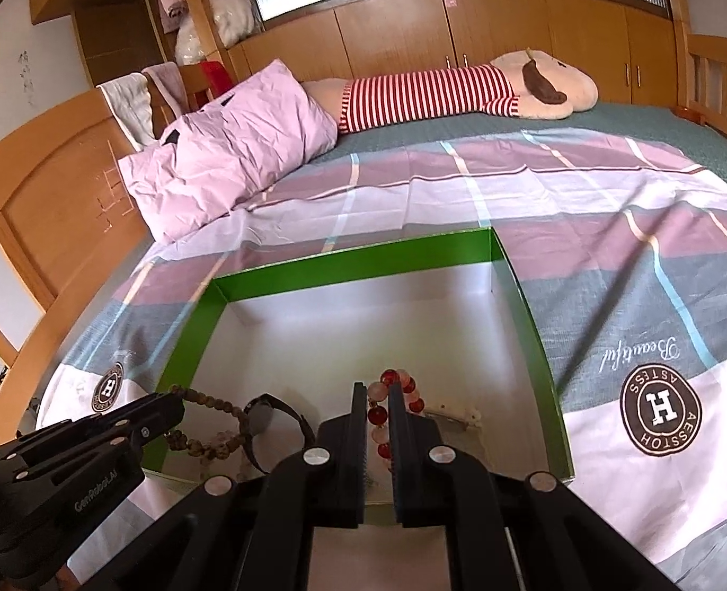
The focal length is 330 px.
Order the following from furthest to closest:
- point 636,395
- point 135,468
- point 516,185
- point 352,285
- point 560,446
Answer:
point 516,185 > point 352,285 > point 636,395 > point 560,446 > point 135,468

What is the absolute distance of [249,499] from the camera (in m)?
0.07

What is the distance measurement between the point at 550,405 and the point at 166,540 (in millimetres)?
170

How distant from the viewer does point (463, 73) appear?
0.80 m

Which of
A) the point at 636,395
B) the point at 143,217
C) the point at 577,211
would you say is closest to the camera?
the point at 636,395

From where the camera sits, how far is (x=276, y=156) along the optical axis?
2.293 ft

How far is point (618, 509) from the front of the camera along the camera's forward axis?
0.13 metres

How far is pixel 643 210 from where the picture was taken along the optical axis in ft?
1.06

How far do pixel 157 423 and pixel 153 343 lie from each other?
1.039 ft

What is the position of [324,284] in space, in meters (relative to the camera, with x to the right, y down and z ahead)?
(-0.036, -0.011, 0.305)

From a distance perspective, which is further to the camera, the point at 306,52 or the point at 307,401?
the point at 306,52

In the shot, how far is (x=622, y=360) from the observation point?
7.86 inches

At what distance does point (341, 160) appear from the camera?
70.7 centimetres

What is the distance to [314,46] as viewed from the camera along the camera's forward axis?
0.95 meters

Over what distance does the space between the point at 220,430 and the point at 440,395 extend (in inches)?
7.70

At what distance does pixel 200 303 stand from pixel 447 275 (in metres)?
0.24

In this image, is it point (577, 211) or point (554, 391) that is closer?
point (554, 391)

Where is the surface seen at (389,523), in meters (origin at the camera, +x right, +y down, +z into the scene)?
(0.014, 0.139, 0.164)

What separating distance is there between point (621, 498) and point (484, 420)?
120 mm

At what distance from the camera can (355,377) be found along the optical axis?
0.27 m

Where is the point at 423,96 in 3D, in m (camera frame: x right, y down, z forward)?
(0.172, -0.597, 0.837)

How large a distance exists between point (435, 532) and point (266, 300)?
0.858 ft

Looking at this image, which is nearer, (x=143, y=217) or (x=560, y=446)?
(x=560, y=446)
